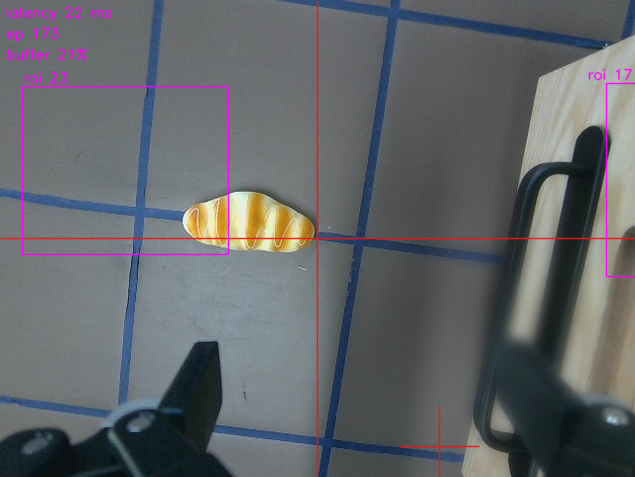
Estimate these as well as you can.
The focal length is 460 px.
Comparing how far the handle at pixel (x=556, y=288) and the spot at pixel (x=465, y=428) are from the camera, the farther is the spot at pixel (x=465, y=428).
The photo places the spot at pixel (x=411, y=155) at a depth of 49.9 cm.
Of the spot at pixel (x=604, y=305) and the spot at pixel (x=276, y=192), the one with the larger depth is the spot at pixel (x=276, y=192).
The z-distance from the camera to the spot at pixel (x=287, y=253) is 51.3 cm.
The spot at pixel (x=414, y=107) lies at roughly 49.2 cm from the camera.
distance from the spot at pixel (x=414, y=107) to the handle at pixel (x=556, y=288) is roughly 28.0 cm
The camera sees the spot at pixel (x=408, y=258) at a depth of 51.5 cm.
